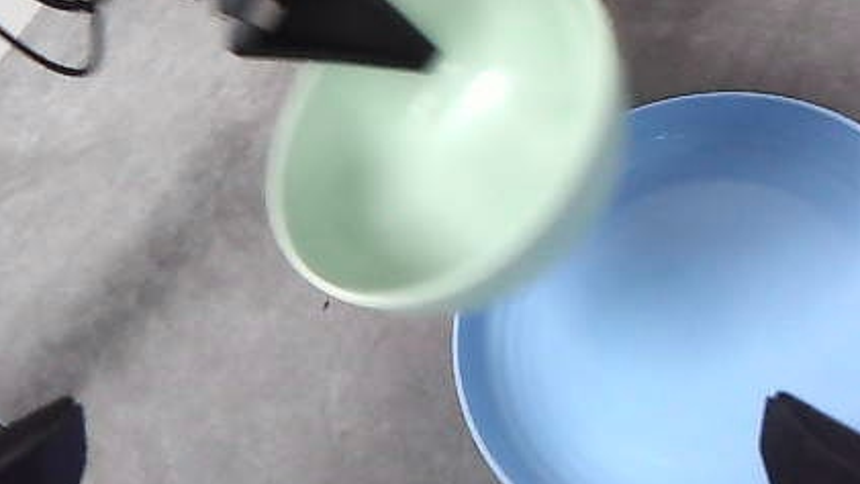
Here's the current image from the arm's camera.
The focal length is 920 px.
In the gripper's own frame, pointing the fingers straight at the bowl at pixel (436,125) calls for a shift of 1 centimeter to the right and 4 centimeters down.
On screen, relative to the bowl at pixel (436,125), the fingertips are lower.
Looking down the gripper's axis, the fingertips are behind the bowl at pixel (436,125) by 28 centimeters.
